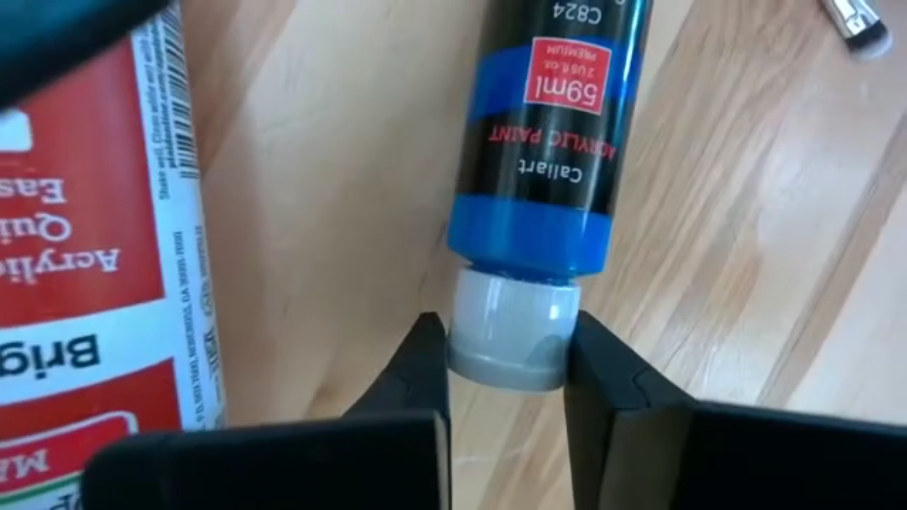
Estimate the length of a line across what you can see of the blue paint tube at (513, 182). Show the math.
Real span ~ 3.1 cm
Opposite edges: (459, 173), (613, 201)
Apparent span = sqrt((613 - 459)**2 + (201 - 173)**2) = 157 px
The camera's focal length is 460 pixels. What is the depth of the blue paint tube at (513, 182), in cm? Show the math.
Depth = focal length * real span / apparent span = 460 * 3.1 / 157 = 9.1 cm
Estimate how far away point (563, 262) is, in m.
0.087
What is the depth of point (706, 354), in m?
0.145
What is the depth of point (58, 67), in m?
0.056
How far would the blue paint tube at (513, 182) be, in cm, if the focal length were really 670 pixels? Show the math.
Depth = focal length * real span / apparent span = 670 * 3.1 / 157 = 13.2 cm
